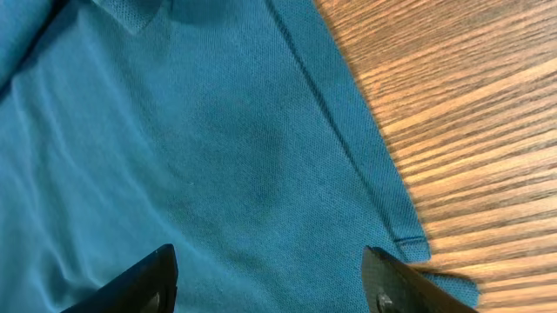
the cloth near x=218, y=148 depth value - 16.2 centimetres.
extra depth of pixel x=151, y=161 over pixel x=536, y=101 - 7.7 centimetres.
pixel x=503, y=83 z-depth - 10.8 centimetres.
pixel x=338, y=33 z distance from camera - 12.5 centimetres.
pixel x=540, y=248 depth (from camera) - 11.6 centimetres.
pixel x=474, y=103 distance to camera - 11.3 centimetres.
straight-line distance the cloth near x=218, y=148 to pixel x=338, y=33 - 8.7 centimetres.
